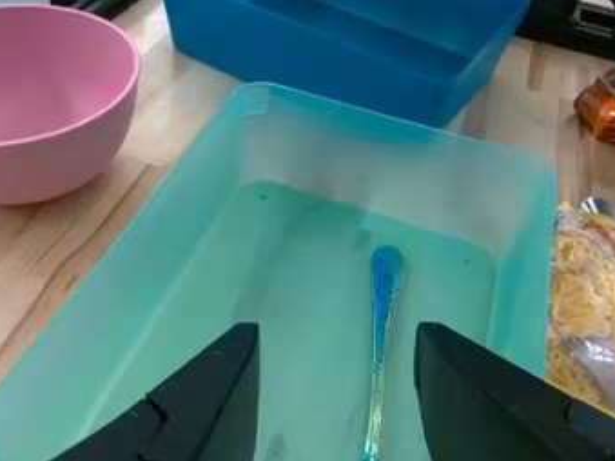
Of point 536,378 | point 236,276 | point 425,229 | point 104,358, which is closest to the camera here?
point 536,378

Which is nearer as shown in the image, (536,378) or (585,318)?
(536,378)

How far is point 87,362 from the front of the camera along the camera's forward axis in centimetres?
25.6

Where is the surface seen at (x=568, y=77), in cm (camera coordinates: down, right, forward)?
(-13.8, 23.5, 53.8)

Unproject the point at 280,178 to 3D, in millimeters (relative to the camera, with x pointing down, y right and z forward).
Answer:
(-33, -18, 384)

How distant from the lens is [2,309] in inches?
11.68

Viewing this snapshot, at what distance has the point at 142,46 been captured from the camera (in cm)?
49.2

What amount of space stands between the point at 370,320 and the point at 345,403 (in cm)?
5.3

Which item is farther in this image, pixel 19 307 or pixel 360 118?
pixel 360 118

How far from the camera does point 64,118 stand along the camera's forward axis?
392 mm

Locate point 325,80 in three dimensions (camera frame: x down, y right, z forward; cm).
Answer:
(-10.7, 1.2, 42.3)

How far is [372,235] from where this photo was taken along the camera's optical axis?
36.5 cm

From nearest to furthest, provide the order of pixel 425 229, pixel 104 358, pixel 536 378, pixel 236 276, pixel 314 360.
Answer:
pixel 536 378 < pixel 104 358 < pixel 314 360 < pixel 236 276 < pixel 425 229

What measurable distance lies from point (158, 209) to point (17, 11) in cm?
19.9

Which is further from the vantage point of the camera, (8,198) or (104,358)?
(8,198)

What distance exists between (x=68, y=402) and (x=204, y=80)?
0.292 meters

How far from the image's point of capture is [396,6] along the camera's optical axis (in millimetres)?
551

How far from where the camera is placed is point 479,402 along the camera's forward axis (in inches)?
3.10

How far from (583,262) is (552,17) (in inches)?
13.56

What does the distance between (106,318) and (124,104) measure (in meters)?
0.124

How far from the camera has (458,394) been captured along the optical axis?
0.283 feet

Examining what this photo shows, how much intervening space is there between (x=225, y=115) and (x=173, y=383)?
0.266 metres

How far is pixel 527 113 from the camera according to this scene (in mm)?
486
